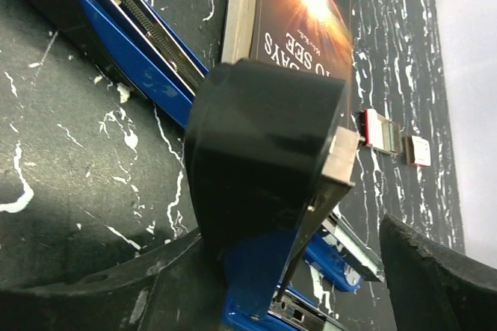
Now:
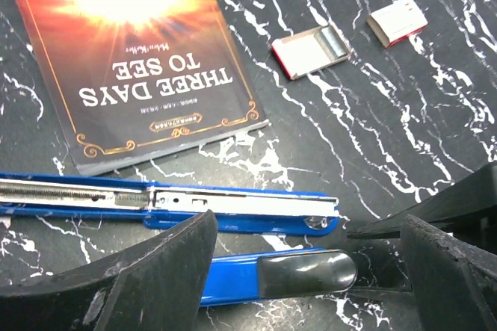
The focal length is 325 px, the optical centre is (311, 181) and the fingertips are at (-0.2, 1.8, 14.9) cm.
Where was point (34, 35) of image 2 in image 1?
out of view
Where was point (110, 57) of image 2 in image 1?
[288, 24]
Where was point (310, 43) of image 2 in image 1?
[378, 126]
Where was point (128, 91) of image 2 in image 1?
[287, 63]
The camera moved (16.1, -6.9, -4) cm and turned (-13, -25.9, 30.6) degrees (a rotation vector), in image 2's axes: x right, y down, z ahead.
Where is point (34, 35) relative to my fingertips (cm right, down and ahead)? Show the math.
Match in image 1: out of view, so can't triangulate
Depth ≈ 21.9 cm
Right of the camera ≈ -19.0 cm
Down from the camera ≈ -10.0 cm
From the fingertips = (right, down, depth) − fingertips = (-19.0, -10.0, 21.9) − (-0.2, 1.8, 14.9) = (-18.8, -11.8, 7.0) cm
Would the fingertips close on that exact spot? no
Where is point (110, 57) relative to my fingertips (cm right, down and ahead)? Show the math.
Match in image 1: (288, 24)
Lens distortion: small
With the camera's turn undone = (288, 24) rotated by (13, 25.9, -30.6) degrees = (326, -80)
Parallax in x = 326 − 110 = 216 px
Pixels from centre = 326 − 311 = 15 px
Depth = (focal length × move right − pixels from centre × move ahead) / parallax = (325 × 16.1 − 15 × (-4)) / 216 = (5232.5 − (-60)) / 216 = 5292.5 / 216 = 24.5 cm
Right of the camera ≈ -15.4 cm
Down from the camera ≈ -9.5 cm
From the fingertips = (right, down, depth) − fingertips = (-15.4, -9.5, 24.5) − (-0.2, 1.8, 14.9) = (-15.2, -11.3, 9.6) cm
Would the fingertips close on that exact spot? no
